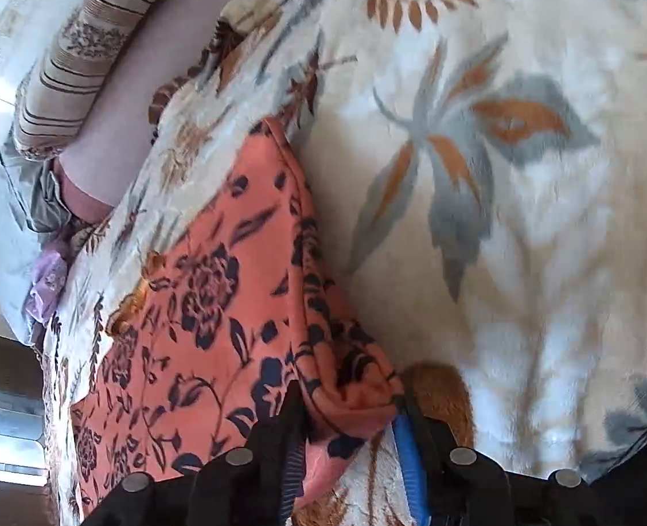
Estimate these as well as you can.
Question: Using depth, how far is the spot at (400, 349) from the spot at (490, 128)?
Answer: 119 millimeters

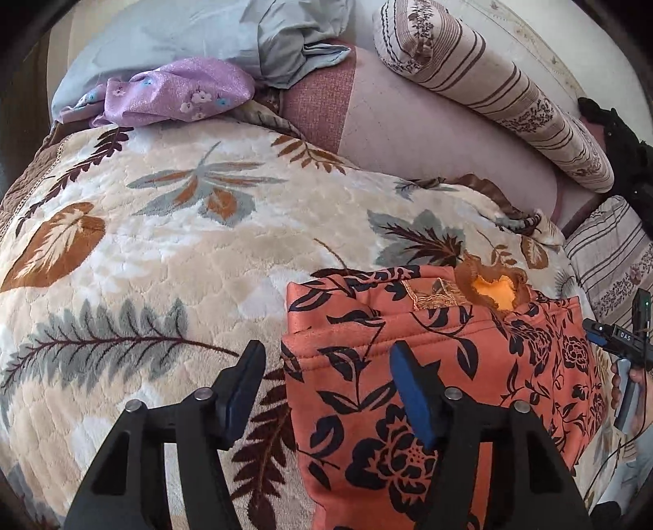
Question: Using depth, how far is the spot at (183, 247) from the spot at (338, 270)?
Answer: 132 millimeters

